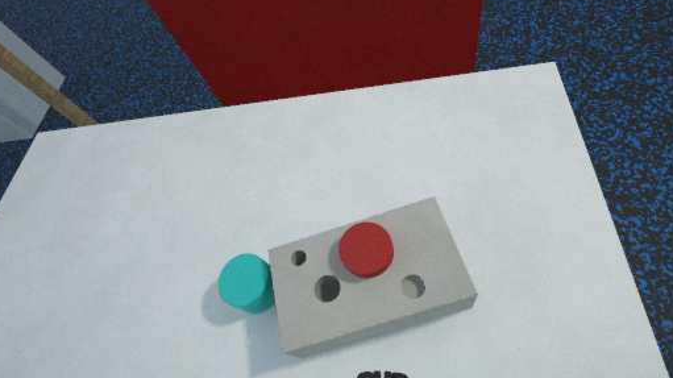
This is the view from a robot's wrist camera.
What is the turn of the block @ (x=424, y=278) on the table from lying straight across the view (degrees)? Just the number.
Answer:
13
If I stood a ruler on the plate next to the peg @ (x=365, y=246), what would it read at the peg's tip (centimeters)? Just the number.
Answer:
1
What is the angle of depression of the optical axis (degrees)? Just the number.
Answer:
58
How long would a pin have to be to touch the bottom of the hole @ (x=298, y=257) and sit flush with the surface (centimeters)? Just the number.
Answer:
2
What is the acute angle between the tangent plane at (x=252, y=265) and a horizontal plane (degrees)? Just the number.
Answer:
0
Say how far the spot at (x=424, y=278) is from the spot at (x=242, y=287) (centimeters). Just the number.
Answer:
12
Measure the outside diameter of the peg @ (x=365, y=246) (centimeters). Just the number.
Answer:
3
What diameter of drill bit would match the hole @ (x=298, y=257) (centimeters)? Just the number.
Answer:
1
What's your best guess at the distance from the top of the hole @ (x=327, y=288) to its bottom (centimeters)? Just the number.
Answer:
2
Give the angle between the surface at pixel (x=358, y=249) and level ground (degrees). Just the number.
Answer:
0
